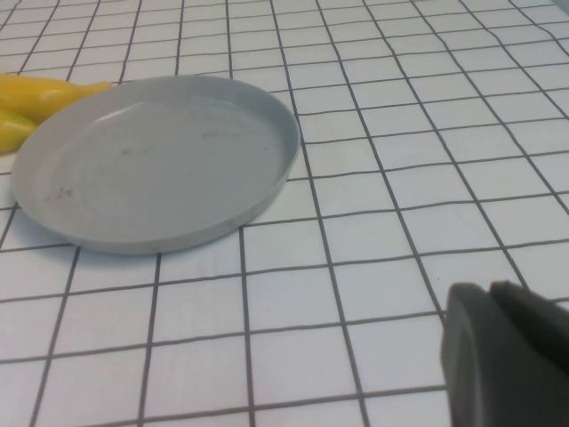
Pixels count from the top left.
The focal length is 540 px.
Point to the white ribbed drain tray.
not in this picture
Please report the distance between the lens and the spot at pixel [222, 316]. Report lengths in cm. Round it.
about 28 cm
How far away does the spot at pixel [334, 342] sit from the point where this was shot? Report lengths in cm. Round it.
about 27 cm
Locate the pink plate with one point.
not visible
